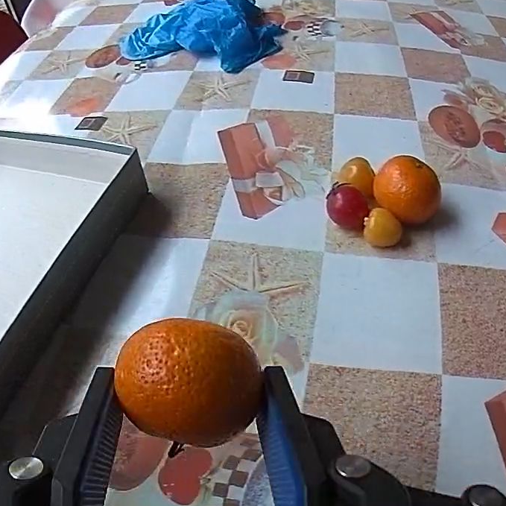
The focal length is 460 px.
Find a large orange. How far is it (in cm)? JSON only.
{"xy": [188, 377], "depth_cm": 9.9}
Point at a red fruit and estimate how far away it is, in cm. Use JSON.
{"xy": [349, 209], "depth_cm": 23.3}
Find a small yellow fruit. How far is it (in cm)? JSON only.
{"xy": [382, 229], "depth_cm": 22.2}
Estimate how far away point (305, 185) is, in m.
0.270
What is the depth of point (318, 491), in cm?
7.1
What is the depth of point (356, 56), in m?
0.360
